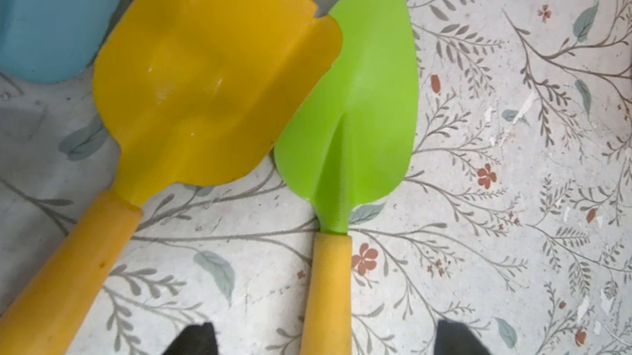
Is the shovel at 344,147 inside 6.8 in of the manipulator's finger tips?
yes
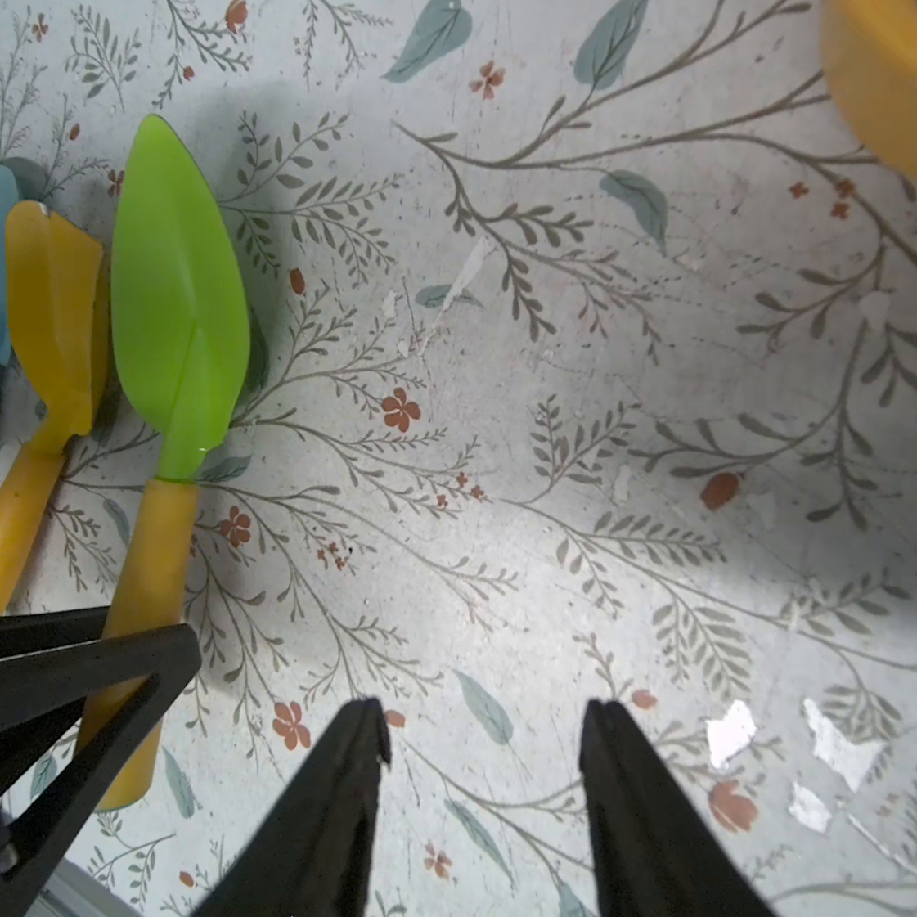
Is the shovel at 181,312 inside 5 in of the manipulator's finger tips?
no
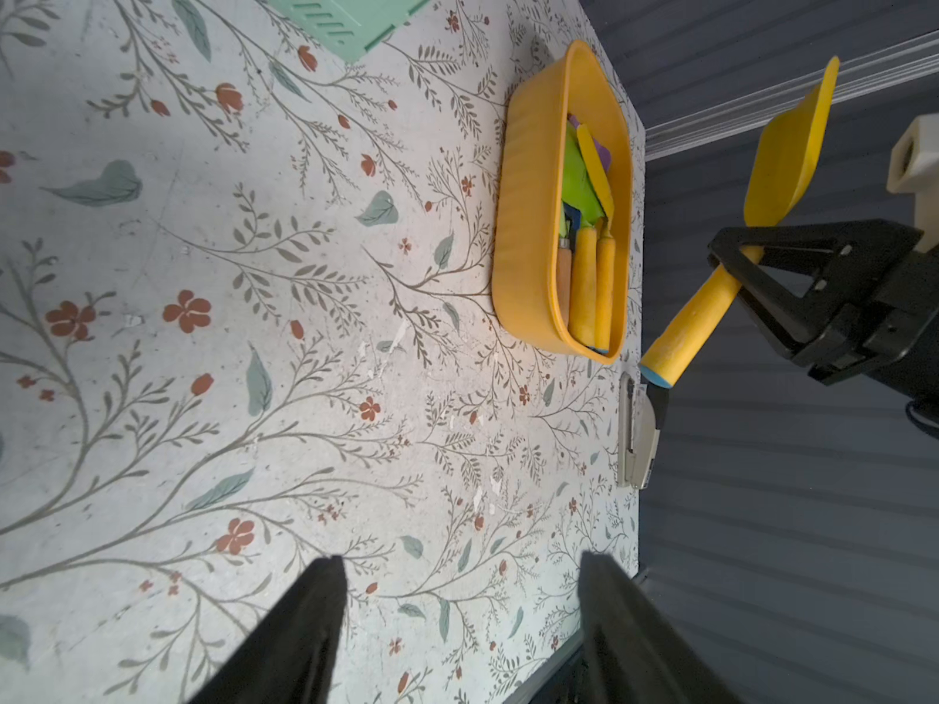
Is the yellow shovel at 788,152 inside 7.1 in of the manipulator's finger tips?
no
